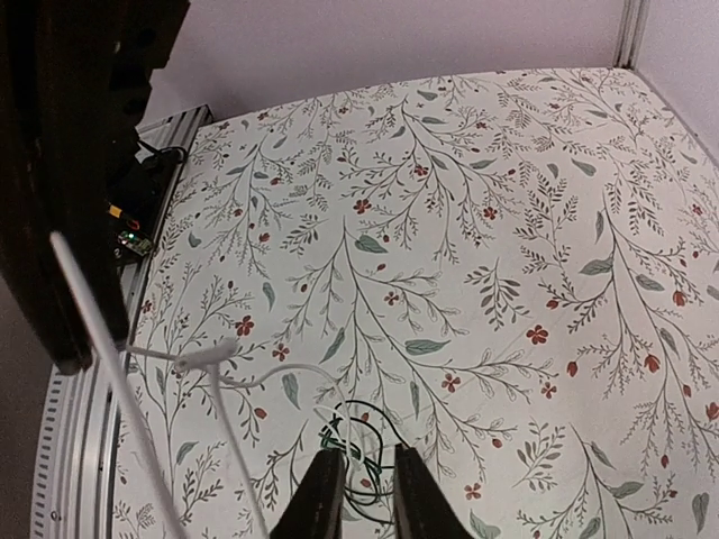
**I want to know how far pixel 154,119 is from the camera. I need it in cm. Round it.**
59 cm.

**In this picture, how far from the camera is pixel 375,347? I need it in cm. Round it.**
30 cm.

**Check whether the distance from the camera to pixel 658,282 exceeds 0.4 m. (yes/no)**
No.

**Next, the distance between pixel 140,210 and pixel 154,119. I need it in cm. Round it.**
27 cm.

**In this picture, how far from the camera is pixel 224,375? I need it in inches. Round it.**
12 in.

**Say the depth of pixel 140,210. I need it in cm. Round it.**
43 cm.

